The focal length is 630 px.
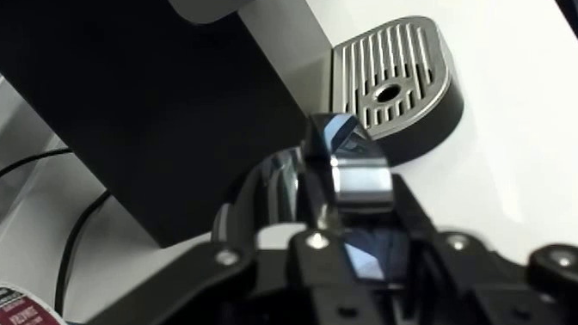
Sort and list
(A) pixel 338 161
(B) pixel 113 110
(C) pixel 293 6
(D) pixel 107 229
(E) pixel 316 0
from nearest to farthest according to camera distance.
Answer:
(A) pixel 338 161 → (B) pixel 113 110 → (C) pixel 293 6 → (D) pixel 107 229 → (E) pixel 316 0

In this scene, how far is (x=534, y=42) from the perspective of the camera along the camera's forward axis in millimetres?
624

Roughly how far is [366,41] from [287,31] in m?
0.13

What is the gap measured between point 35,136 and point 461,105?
0.53 m

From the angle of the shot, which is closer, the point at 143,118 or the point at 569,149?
the point at 569,149

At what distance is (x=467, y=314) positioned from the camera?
0.10 meters

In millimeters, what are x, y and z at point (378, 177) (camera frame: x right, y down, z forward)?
(21, 4, 157)

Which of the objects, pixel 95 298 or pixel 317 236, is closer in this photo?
pixel 317 236

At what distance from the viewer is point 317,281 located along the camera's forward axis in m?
0.11

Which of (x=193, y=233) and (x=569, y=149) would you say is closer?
(x=569, y=149)

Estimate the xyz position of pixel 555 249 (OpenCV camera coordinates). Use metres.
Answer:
(0.051, 0.017, 0.127)

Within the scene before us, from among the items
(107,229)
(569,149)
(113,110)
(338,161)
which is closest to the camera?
(338,161)

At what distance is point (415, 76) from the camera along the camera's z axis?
607 millimetres

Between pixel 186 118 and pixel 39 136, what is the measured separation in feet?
1.09

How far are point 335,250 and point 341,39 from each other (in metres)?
0.73

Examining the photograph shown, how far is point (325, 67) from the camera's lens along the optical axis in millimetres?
691

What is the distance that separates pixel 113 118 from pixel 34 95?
7.6 centimetres

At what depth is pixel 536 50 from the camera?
61.4cm

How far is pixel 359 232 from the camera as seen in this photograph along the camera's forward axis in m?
0.15

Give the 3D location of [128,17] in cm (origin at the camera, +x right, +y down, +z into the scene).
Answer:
(-13.3, -12.1, 51.1)

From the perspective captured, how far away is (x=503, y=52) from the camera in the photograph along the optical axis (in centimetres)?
63.7

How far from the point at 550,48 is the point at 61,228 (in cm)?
57.7

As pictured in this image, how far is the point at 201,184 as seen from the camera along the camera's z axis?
2.031ft
